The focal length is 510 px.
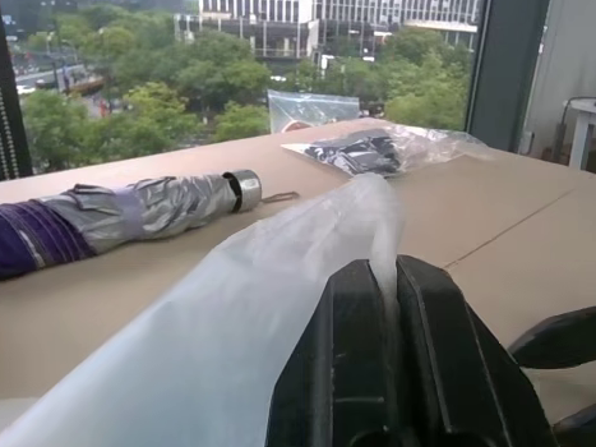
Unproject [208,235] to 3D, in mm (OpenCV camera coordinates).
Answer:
(-70, 10, 408)

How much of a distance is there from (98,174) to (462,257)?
371 mm

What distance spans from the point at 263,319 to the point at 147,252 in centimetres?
28.9

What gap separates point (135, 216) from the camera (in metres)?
0.372

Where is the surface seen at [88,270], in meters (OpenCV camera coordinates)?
(-0.141, 0.032, 0.354)

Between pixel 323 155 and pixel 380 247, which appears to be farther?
pixel 323 155

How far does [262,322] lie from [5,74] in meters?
0.717

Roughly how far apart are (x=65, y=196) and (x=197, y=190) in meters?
0.092

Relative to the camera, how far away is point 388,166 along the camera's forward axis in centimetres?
56.5

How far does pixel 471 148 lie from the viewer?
2.173ft

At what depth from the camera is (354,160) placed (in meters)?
0.571

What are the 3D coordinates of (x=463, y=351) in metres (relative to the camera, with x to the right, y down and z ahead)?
(0.022, 0.017, 0.065)

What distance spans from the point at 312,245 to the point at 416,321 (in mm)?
48

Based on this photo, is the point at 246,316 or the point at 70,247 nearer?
the point at 246,316

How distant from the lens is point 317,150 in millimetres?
607

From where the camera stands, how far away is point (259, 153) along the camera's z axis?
0.624 metres

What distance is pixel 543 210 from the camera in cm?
47.9

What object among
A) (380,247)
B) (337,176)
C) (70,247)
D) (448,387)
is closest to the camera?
(448,387)

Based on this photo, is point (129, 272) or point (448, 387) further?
point (129, 272)

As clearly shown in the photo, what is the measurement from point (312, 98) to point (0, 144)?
0.664 metres

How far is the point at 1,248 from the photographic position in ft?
1.053

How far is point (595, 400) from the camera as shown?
0.730ft

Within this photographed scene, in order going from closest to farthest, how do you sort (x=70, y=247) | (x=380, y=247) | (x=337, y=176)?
(x=380, y=247)
(x=70, y=247)
(x=337, y=176)
